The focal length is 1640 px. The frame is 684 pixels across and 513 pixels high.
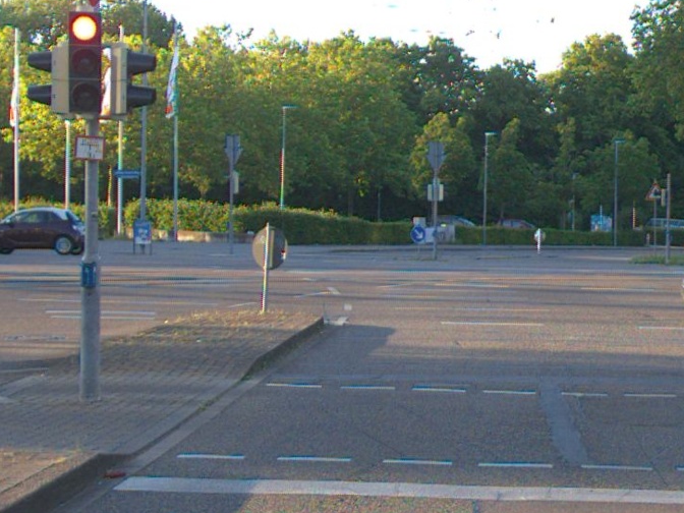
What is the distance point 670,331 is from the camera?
24095mm

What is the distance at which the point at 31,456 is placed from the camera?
1037 centimetres

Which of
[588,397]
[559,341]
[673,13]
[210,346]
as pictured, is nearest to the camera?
[588,397]

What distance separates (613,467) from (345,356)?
821 cm

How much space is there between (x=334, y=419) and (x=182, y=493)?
145 inches

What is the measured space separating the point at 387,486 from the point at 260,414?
3734mm

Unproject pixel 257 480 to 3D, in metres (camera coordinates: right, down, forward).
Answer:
(-0.52, 1.32, 10.35)

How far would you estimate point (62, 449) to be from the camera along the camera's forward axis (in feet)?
37.5

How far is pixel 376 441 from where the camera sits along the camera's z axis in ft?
40.3

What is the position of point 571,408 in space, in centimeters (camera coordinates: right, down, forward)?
(203, 128, 1444)

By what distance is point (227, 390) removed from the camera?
15.4 meters

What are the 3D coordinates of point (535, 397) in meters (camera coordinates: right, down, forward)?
(1.80, 1.26, 15.27)

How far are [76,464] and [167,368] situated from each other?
6.53 meters

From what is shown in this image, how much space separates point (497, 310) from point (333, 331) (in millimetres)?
5062

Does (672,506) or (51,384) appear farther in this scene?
(51,384)

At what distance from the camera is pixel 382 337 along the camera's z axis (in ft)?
73.3

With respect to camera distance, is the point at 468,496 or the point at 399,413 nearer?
the point at 468,496

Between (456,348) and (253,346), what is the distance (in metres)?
3.17

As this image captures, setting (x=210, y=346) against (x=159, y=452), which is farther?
(x=210, y=346)

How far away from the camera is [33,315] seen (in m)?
25.8

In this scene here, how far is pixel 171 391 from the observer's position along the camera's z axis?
1518 cm

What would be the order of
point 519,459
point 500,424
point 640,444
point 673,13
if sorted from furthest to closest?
point 673,13 > point 500,424 > point 640,444 > point 519,459

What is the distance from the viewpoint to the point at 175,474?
1058 cm
